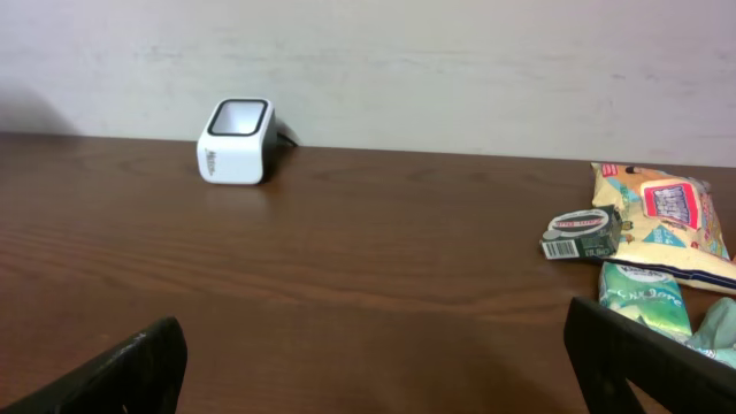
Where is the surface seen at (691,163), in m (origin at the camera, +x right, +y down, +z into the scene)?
(0.486, -0.062, 0.549)

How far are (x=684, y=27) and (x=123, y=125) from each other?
847 millimetres

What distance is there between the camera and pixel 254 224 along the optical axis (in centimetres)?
42.7

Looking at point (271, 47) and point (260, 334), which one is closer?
point (260, 334)

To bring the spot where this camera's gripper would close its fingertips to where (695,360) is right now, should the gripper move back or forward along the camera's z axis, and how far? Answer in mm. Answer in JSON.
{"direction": "back", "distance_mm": 32}

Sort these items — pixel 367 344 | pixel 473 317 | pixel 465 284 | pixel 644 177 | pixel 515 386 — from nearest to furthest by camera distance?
1. pixel 515 386
2. pixel 367 344
3. pixel 473 317
4. pixel 465 284
5. pixel 644 177

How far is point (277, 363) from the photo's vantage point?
0.903 feet

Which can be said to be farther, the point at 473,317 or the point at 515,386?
the point at 473,317

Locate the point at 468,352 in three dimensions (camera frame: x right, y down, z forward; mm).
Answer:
(79, 112, 284)

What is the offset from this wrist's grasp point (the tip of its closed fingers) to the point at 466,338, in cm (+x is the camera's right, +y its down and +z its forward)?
(8.1, 7.1, 20.0)

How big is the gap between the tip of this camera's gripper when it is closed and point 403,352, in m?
0.21

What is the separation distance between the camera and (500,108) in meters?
0.55

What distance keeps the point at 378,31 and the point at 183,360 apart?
0.51 m

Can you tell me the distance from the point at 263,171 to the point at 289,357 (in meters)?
0.28

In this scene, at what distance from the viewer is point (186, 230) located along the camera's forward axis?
0.42 m

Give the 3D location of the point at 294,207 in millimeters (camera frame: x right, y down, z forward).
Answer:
(-86, 3, 459)

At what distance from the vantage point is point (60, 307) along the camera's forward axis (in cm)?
31.9

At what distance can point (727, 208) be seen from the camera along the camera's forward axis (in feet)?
1.48

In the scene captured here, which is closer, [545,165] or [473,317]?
[473,317]

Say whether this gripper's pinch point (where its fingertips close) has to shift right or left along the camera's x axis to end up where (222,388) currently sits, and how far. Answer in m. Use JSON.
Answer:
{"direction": "left", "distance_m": 0.099}

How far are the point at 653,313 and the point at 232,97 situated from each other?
23.05 inches

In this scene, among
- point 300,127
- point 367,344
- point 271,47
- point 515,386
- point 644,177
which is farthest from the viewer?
point 300,127

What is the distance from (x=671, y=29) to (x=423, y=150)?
0.35 m

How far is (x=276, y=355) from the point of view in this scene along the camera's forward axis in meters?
0.28

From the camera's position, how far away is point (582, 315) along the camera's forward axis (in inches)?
3.38

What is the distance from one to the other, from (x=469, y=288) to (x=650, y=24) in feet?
1.40

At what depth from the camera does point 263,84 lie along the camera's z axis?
0.57 meters
